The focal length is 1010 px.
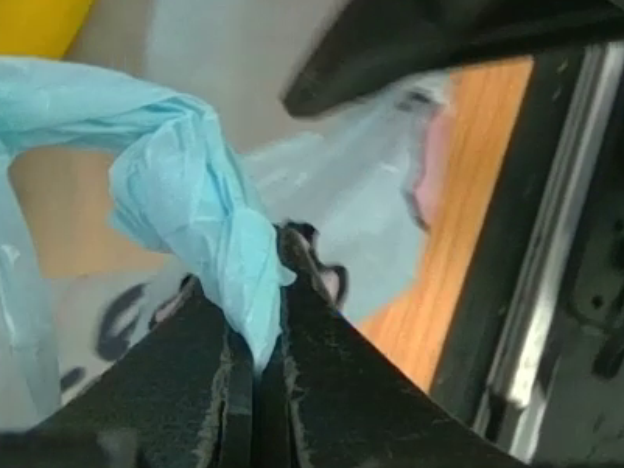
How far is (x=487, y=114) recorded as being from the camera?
497 mm

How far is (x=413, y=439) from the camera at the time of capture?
81 mm

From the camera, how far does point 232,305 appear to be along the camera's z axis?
0.365ft

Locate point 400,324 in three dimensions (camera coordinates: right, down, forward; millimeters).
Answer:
(40, 40, 468)

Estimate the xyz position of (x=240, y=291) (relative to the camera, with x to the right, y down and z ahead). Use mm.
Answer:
(-8, 6, 114)

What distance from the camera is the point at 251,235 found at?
12.4 cm

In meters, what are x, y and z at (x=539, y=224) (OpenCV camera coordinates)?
(0.111, -0.006, 0.504)

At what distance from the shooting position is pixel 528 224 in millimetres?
502

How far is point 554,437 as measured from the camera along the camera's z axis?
49.1 centimetres

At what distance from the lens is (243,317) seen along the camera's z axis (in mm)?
109

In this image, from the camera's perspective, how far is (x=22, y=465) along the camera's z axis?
0.113ft

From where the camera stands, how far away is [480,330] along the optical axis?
488 mm
